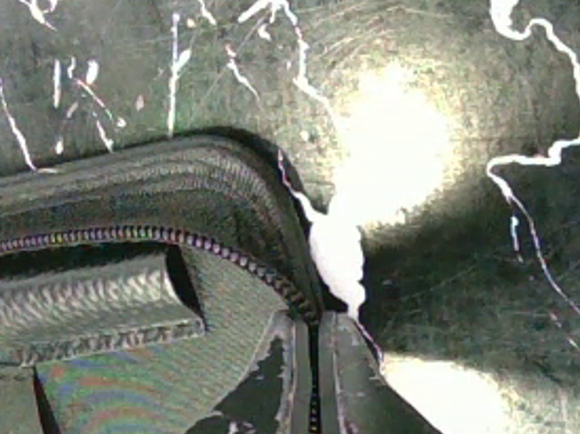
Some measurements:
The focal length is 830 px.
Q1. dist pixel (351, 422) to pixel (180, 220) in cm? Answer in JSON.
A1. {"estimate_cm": 6.8}

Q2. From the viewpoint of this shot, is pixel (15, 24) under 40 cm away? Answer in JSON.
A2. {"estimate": true}

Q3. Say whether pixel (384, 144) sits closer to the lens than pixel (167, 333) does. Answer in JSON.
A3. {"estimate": true}

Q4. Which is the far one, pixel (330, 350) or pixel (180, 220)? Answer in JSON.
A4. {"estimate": "pixel (180, 220)"}

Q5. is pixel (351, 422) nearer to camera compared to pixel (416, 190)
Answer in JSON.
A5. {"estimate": true}

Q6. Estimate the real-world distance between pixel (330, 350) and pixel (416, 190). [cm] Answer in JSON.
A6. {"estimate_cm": 3.2}

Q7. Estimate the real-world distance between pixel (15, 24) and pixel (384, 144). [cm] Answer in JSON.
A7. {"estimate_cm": 8.0}

